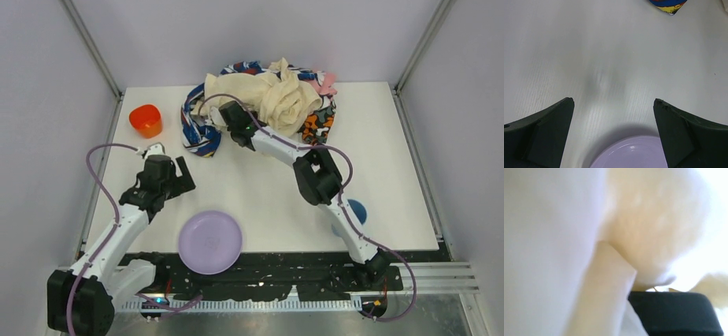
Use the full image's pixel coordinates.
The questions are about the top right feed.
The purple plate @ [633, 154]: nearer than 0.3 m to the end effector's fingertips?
Yes

